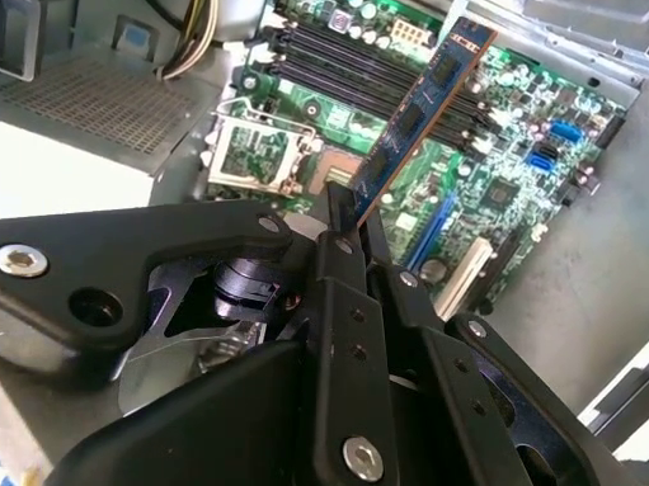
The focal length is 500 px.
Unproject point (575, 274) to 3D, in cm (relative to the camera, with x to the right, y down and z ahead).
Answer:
(16.8, 2.1, 33.3)

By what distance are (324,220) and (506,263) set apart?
0.279 metres

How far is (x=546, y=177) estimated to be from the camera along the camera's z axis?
0.351 metres

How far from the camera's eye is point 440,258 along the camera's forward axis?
385 millimetres

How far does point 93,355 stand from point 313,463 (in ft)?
0.103

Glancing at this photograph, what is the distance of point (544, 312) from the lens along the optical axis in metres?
0.352

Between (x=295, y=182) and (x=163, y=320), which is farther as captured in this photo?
(x=295, y=182)

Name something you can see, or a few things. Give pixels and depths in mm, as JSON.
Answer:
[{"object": "ram", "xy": [418, 121], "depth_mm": 136}]

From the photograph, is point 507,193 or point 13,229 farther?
point 507,193

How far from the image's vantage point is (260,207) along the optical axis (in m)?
0.120

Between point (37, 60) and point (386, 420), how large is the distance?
18.2cm

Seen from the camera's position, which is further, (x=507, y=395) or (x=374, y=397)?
(x=507, y=395)

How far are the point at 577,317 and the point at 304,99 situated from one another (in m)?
0.225

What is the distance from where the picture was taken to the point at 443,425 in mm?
80

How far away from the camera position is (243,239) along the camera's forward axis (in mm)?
104

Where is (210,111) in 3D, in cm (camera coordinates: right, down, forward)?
(-6.8, -7.9, 29.8)

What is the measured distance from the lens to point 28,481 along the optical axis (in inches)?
2.33

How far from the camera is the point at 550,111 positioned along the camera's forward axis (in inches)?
12.90
